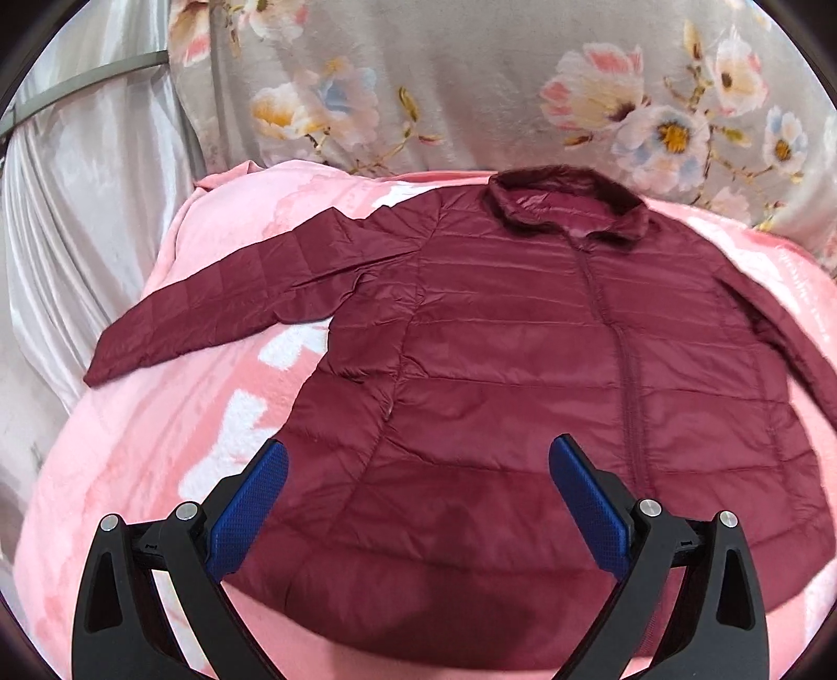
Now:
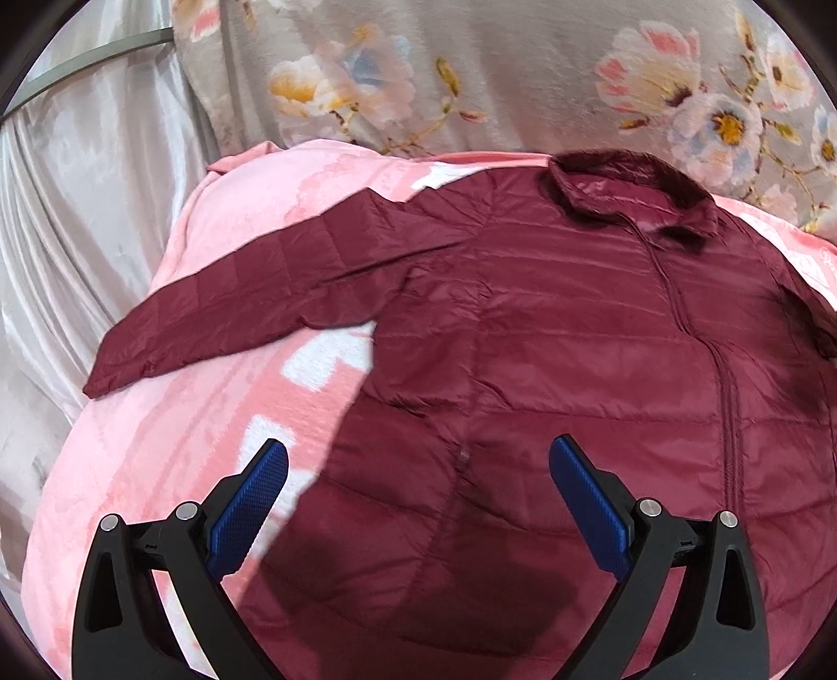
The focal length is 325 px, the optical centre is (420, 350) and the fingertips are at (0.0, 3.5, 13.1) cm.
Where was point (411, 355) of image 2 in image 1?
[357, 340]
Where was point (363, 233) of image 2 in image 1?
[327, 246]
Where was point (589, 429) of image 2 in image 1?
[491, 391]
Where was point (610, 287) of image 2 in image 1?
[530, 285]
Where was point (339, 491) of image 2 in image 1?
[296, 436]
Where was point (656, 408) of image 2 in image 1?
[552, 375]
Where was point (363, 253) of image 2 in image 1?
[326, 263]
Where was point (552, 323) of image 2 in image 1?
[470, 313]
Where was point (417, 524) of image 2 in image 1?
[352, 457]
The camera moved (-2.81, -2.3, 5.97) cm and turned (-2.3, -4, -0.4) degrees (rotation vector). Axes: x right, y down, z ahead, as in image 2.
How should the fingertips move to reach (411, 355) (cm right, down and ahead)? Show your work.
In image 1: (357, 340)
Lens distortion: small
Corrected for the turn = (357, 340) rotated by (2.3, 4, 0.4) degrees = (380, 327)
Disparity in x = 380 - 411 = -31 px
Pixels from centre = 380 - 420 = -40 px
Depth = (focal length × move right - pixels from centre × move ahead) / disparity = (325 × (-2.81) - (-40) × 5.97) / (-31) = (-913.25 - (-238.8)) / (-31) = -674.45 / (-31) = 21.8 cm
Right of the camera = (x - centre x) × depth / focal length = (411 - 420) × 21.8 / 325 = -0.6 cm
Down from the camera = (y - centre y) × depth / focal length = (355 - 350) × 21.8 / 325 = 0.3 cm
Offset = (right, down, depth) - fingertips = (-0.6, 0.3, 21.8) - (0.0, 3.5, 13.1) = (-0.6, -3.2, 8.7) cm
Between the fingers? no
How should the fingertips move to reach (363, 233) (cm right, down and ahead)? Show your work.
In image 1: (327, 246)
Lens distortion: too large to triangulate
Estimated depth ≈ 31.0 cm
Right of the camera ≈ -5.8 cm
Down from the camera ≈ -11.9 cm
Offset = (right, down, depth) - fingertips = (-5.8, -11.9, 31.0) - (0.0, 3.5, 13.1) = (-5.8, -15.4, 17.9) cm
Between the fingers? no
